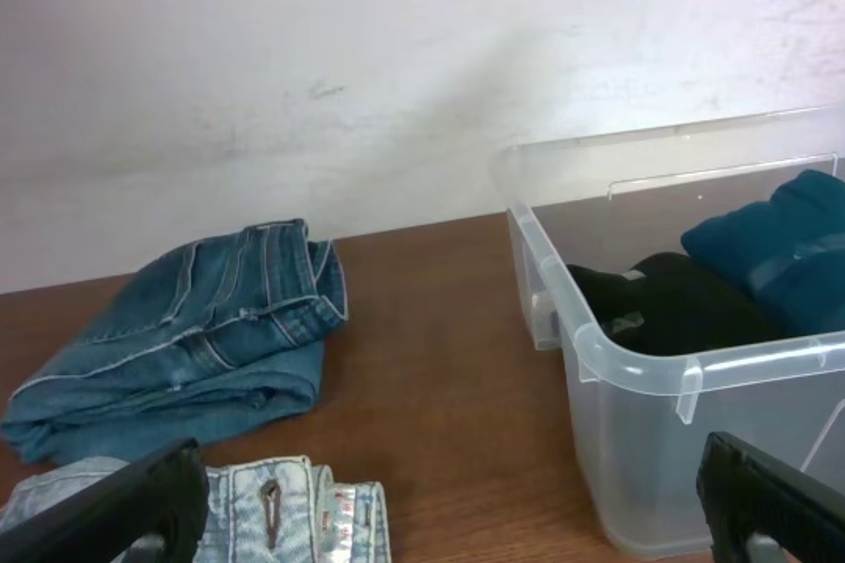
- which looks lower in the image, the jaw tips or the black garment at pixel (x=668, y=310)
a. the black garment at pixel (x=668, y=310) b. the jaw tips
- b.
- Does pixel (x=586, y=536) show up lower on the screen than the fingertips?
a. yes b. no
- a.
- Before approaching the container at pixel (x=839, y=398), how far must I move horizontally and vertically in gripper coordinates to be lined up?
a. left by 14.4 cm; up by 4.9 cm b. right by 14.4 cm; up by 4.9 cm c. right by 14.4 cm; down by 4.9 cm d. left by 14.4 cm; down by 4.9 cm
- c.
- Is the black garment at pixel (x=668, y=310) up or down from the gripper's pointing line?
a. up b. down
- b.
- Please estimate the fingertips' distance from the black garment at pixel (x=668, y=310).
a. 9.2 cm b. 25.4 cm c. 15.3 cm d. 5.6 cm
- b.
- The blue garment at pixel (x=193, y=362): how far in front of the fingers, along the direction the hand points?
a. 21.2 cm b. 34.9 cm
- a.
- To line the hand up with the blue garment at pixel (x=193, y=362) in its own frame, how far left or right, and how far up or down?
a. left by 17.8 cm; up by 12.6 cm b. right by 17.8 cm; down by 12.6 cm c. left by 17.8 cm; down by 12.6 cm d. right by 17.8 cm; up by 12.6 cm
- c.
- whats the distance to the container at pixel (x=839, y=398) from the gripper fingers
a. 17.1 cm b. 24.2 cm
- a.
